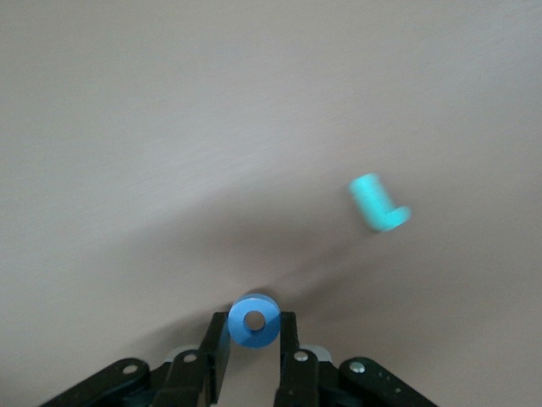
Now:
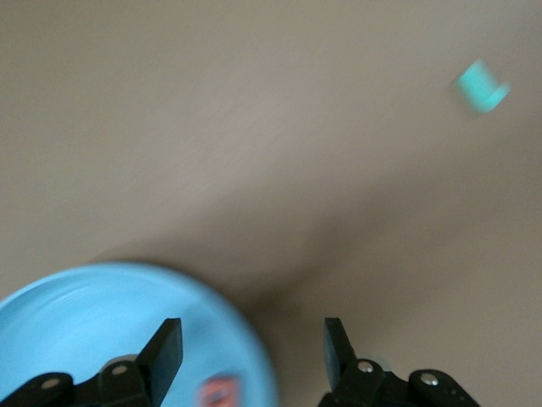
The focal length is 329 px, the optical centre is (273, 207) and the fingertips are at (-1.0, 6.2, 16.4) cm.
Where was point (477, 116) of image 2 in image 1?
[374, 231]
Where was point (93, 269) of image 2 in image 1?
out of view
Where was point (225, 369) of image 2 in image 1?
out of view
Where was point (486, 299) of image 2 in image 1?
out of view
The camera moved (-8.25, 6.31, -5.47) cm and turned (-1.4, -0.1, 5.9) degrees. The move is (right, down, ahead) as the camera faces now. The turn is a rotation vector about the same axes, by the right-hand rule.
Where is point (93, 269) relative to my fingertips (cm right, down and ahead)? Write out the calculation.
Same point in image 1: out of view, so can't triangulate
Estimated depth ≈ 19.9 cm
Right of the camera = (x − centre x) × depth / focal length = (93 − 273) × 19.9 / 329 = -10.9 cm
Down from the camera = (y − centre y) × depth / focal length = (269 − 207) × 19.9 / 329 = 3.8 cm
Offset = (right, down, depth) − fingertips = (-10.9, 3.8, 19.9) − (-1.0, 6.2, 16.4) = (-9.9, -2.4, 3.5) cm
Between the fingers? no
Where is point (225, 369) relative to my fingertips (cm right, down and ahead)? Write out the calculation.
Same point in image 1: out of view, so can't triangulate
Estimated depth ≈ 22.0 cm
Right of the camera = (x − centre x) × depth / focal length = (225 − 273) × 22.0 / 329 = -3.2 cm
Down from the camera = (y − centre y) × depth / focal length = (369 − 207) × 22.0 / 329 = 10.8 cm
Offset = (right, down, depth) − fingertips = (-3.2, 10.8, 22.0) − (-1.0, 6.2, 16.4) = (-2.2, 4.6, 5.6) cm
Between the fingers? no
